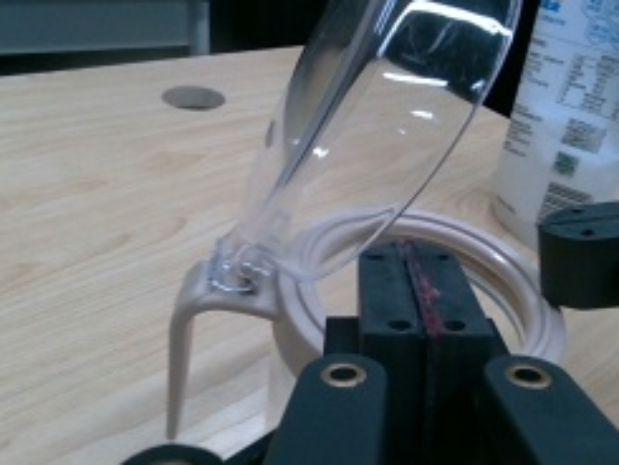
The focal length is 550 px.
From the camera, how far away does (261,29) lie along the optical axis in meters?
2.188

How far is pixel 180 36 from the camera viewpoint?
171.7cm

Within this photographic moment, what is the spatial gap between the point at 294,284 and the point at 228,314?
13.0 centimetres

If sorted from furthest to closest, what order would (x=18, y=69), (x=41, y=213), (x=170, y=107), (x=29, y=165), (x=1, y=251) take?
(x=18, y=69), (x=170, y=107), (x=29, y=165), (x=41, y=213), (x=1, y=251)

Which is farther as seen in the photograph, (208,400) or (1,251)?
(1,251)

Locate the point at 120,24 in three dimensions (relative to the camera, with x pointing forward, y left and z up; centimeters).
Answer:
(160.6, 52.8, 58.4)

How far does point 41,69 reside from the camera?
1.586 meters

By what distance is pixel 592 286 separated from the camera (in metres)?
0.133

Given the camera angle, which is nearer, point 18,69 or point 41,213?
point 41,213

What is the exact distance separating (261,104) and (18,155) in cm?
18.8

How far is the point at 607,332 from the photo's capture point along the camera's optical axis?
11.03 inches

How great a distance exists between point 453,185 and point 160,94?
0.802 feet

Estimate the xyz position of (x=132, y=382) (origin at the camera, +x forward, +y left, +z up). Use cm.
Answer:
(22.5, 7.1, -6.1)

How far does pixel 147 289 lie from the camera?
10.61 inches

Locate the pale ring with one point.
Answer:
[539,317]

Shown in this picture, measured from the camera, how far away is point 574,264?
0.132 meters

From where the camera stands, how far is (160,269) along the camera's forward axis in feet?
0.929
